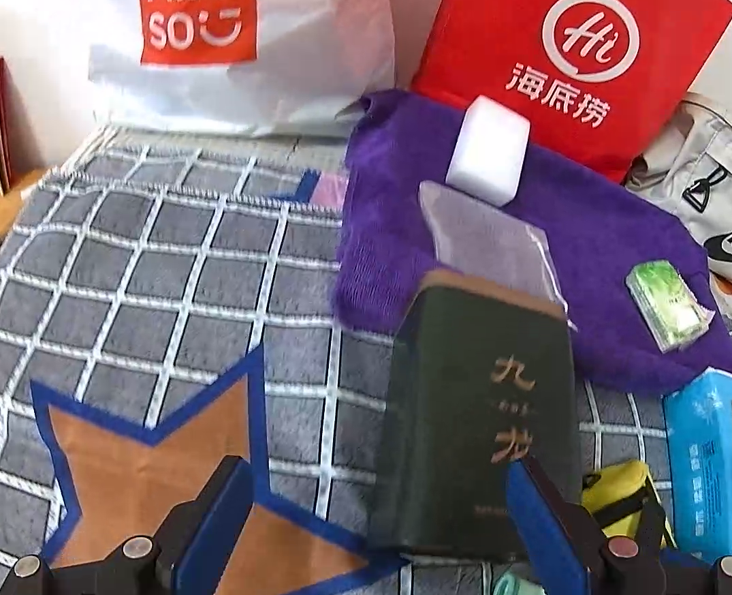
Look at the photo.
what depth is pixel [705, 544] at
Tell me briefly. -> The distance between the lens and pixel [705, 544] is 16.5 cm.
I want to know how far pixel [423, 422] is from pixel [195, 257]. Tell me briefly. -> The actual distance between pixel [423, 422] and pixel [195, 257] is close to 16.7 cm.
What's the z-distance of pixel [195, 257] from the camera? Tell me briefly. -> In camera coordinates, pixel [195, 257] has a depth of 23.6 cm.
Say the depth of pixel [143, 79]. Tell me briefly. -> The estimated depth of pixel [143, 79] from the camera is 24.6 cm.
